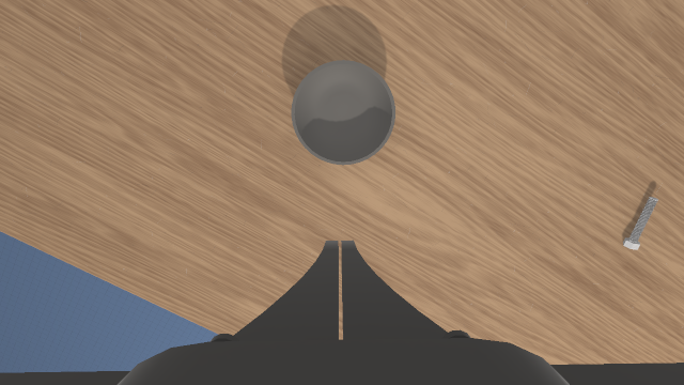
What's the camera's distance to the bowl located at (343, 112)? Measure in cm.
34.2
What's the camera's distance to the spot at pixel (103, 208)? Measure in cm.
38.7
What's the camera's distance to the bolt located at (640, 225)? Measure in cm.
37.8
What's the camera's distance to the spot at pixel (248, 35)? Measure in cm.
32.1
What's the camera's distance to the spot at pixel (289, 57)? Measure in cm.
32.7
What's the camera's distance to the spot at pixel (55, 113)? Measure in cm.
34.9
